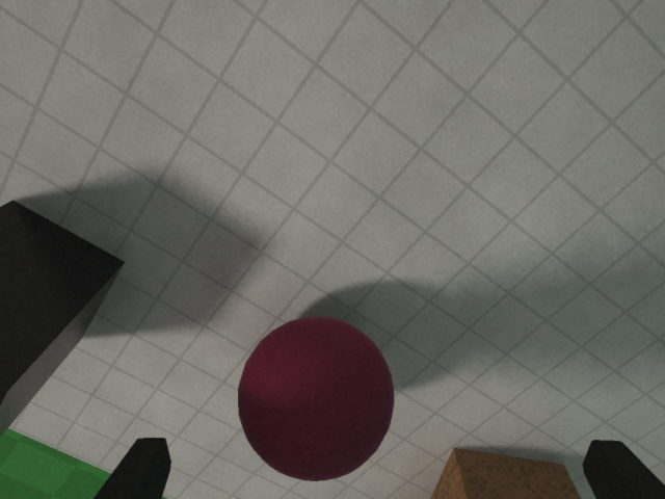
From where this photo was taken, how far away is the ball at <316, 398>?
102 mm
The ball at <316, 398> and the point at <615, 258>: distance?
93 mm
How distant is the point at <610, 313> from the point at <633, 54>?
74 mm
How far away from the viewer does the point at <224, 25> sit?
101 mm
